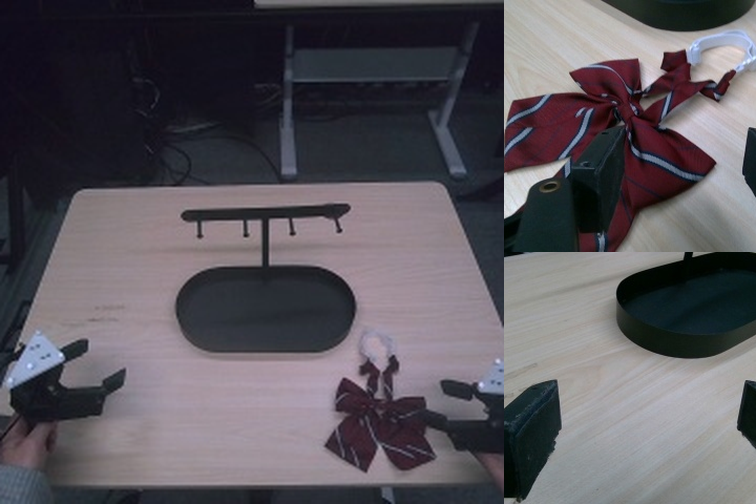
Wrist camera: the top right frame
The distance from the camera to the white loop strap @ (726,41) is 196 millimeters.
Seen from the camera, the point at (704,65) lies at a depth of 190 millimeters.
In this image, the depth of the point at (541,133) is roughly 178 millimeters.
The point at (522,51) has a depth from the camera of 251 millimeters.
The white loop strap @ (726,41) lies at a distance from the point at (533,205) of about 200 millimeters.
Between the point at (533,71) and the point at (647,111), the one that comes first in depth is the point at (647,111).
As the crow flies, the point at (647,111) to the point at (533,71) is 131 millimeters.
